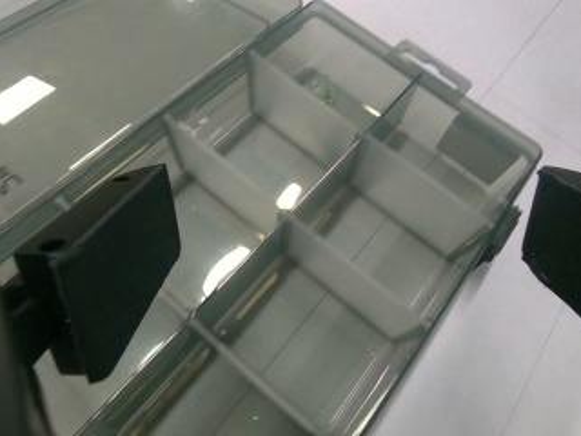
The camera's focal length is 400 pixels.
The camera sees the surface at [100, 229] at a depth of 7 cm.
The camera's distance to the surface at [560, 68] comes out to 24 cm.
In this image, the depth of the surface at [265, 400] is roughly 16 cm.
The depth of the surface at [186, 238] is 18 cm.
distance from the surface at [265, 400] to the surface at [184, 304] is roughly 5 cm
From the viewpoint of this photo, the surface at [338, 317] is 17 cm away.
